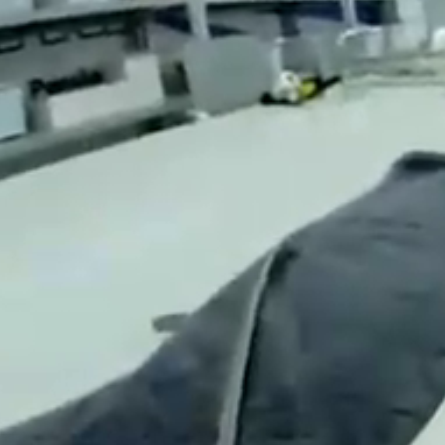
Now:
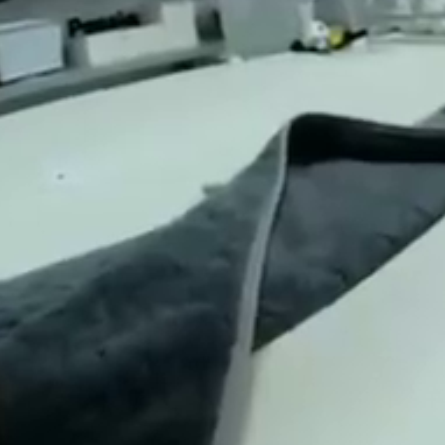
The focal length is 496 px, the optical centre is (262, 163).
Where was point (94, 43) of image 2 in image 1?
[57, 104]
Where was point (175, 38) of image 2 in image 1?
[141, 95]
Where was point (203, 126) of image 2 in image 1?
[161, 214]
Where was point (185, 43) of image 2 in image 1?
[151, 100]
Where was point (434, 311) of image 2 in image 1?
out of view
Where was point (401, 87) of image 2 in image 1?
[388, 143]
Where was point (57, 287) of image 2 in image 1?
out of view
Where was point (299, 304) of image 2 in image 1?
out of view
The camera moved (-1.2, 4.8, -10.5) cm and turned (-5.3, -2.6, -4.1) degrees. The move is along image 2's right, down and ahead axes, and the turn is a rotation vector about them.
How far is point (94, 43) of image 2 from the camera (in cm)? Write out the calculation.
In image 1: (57, 104)
Lens distortion: too large to triangulate
Depth ≈ 235.7 cm
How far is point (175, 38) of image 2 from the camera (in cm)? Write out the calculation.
In image 1: (141, 95)
Lens distortion: small
Corrected for the turn = (141, 95) rotated by (5.3, 2.6, 4.1) degrees = (169, 41)
Disparity in x = 169 - 175 = -6 px, too small to triangulate
Depth ≈ 271.7 cm
